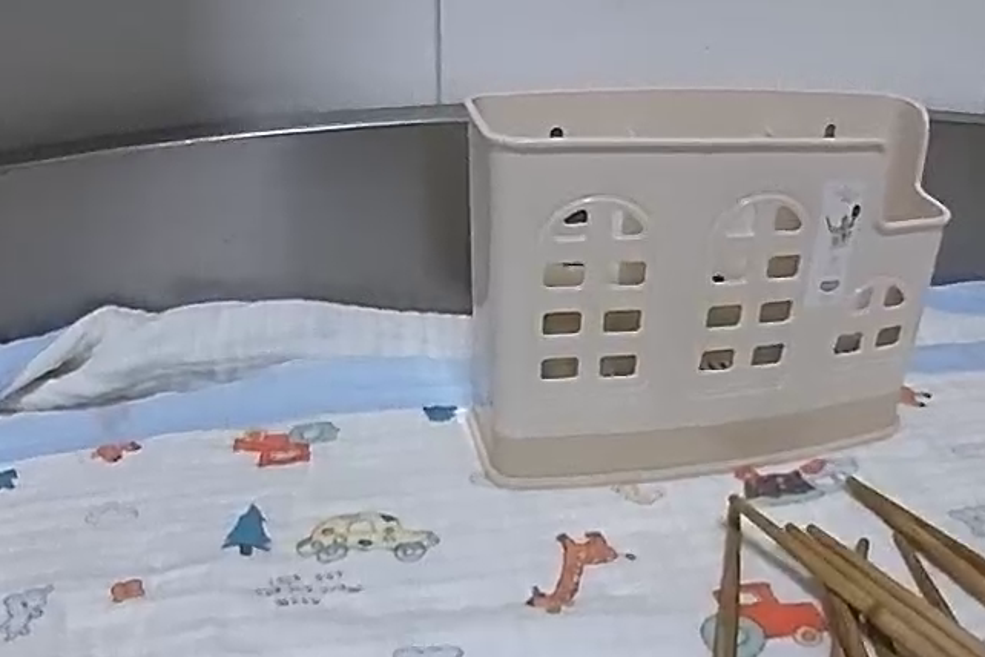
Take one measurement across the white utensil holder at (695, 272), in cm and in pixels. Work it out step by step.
True span ≈ 15.5 cm
Opposite edges: (705, 90), (713, 468)
Apparent span = √((713 − 705)² + (468 − 90)²) = 378 px
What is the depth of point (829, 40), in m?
0.457
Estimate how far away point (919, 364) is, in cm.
46.6
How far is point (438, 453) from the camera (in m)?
0.393
